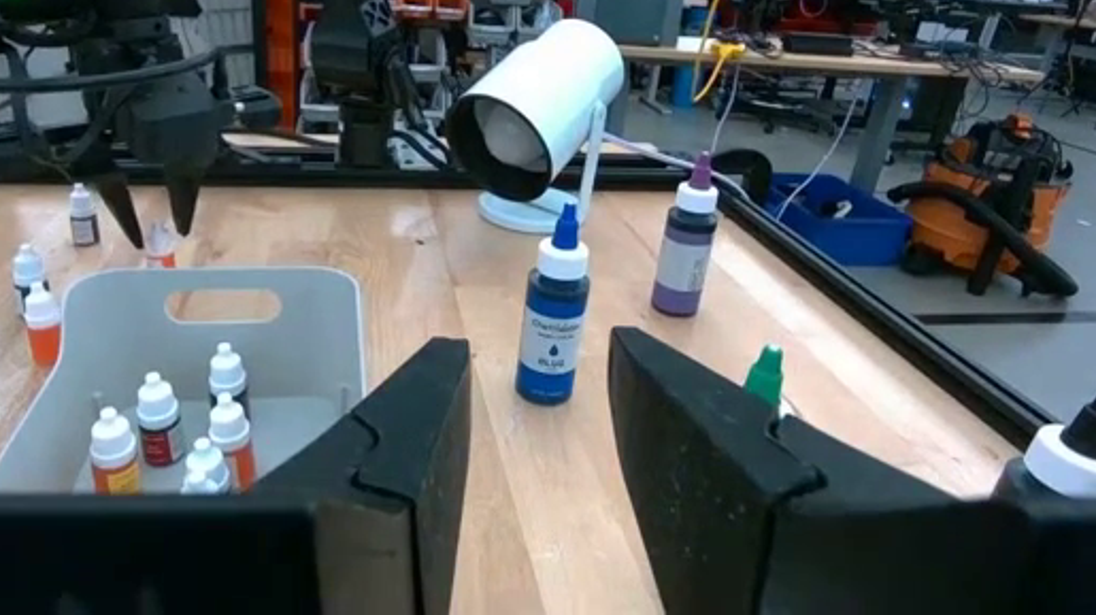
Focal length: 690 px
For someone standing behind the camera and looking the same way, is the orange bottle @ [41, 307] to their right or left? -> left
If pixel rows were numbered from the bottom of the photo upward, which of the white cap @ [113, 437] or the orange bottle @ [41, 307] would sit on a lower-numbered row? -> the white cap
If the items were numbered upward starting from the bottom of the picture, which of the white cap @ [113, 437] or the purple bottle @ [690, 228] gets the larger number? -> the purple bottle
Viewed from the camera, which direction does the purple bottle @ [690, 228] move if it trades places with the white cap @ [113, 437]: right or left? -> left
